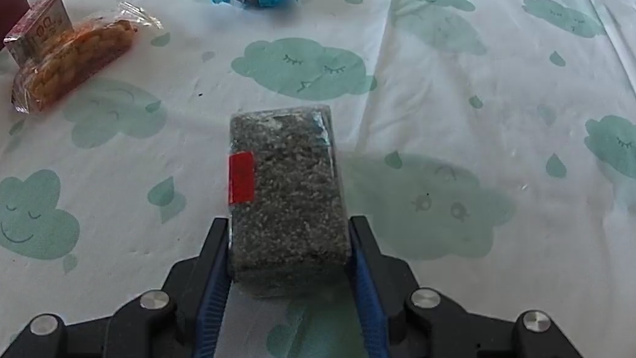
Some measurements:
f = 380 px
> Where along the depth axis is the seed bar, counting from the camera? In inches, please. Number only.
4
